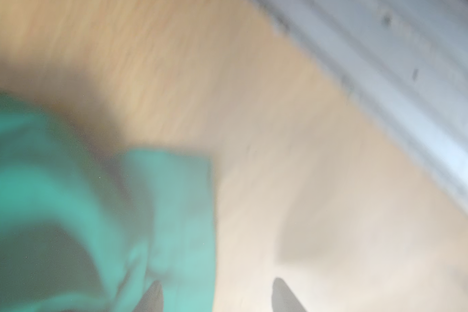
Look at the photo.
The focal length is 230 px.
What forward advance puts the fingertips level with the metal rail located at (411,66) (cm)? 2.1
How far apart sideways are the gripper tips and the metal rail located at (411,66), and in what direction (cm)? 7.1 to the right
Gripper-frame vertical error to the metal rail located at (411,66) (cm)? 7.9 up
